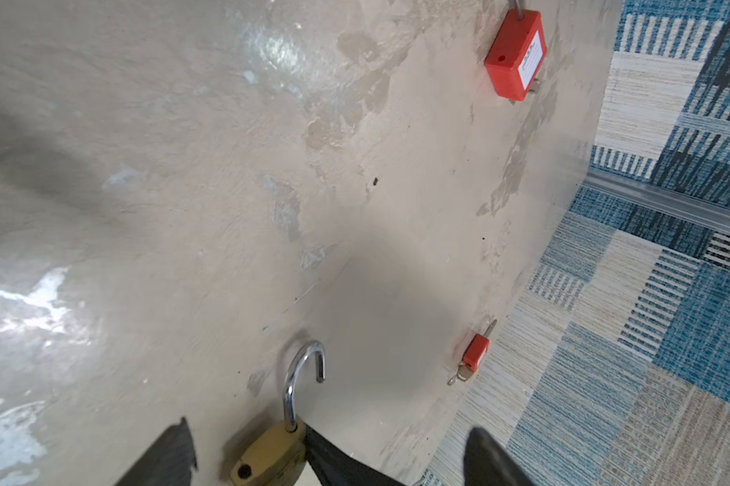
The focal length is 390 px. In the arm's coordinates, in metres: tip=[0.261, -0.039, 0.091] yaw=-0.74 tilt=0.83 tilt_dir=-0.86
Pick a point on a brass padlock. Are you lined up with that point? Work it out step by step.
Brass padlock: pixel (267, 470)
Spot straight below the gripper: (156, 290)
Gap right in the image ≈ 0.023 m
Gap up in the image ≈ -0.119 m
Image right, in the arm's axes = (cos(yaw), sin(yaw)) = (cos(-0.74), sin(-0.74)) = (0.738, -0.674)
Image up, in the arm's axes = (-sin(yaw), cos(yaw)) = (0.674, 0.738)
Move = gap right × image right + gap up × image up = 0.023 × (0.738, -0.674) + (-0.119) × (0.674, 0.738) = (-0.063, -0.103) m
Goal = tip + move = (0.261, -0.039) + (-0.063, -0.103) = (0.198, -0.142) m
Length of the move = √((-0.063)² + (-0.103)²) = 0.121 m
Lined up (within 0.02 m)? 0.121 ≥ 0.02, so no
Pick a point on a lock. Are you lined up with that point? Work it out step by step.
Lock: pixel (519, 51)
Spot straight below the gripper: (156, 290)
Gap right in the image ≈ 0.244 m
Gap up in the image ≈ 0.052 m
Image right, in the arm's axes = (cos(yaw), sin(yaw)) = (cos(-0.74), sin(-0.74)) = (0.738, -0.674)
Image up, in the arm's axes = (-sin(yaw), cos(yaw)) = (0.674, 0.738)
Move = gap right × image right + gap up × image up = 0.244 × (0.738, -0.674) + 0.052 × (0.674, 0.738) = (0.215, -0.126) m
Goal = tip + move = (0.261, -0.039) + (0.215, -0.126) = (0.476, -0.165) m
Length of the move = √(0.215² + (-0.126)²) = 0.249 m
Lined up (within 0.02 m)? 0.249 ≥ 0.02, so no
